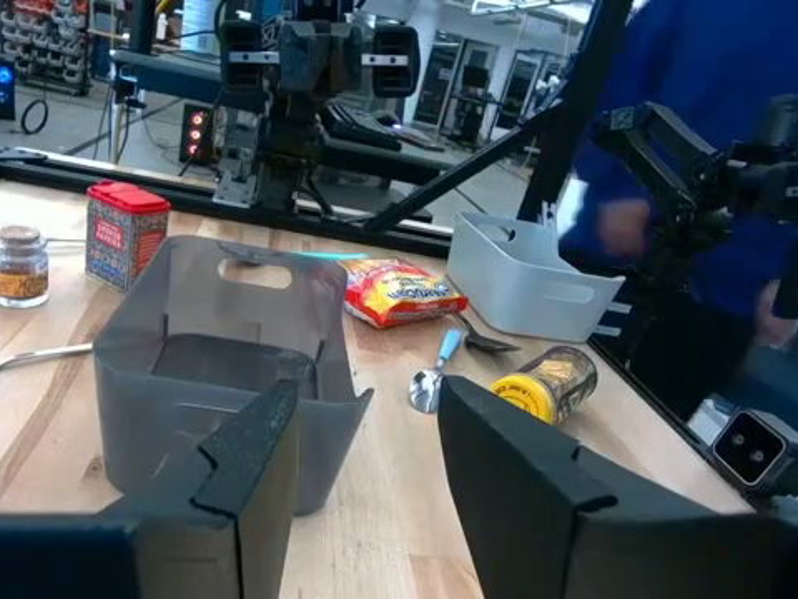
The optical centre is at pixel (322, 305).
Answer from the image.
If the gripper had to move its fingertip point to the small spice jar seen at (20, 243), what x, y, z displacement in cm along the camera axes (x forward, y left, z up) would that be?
(29.6, 23.8, 6.5)
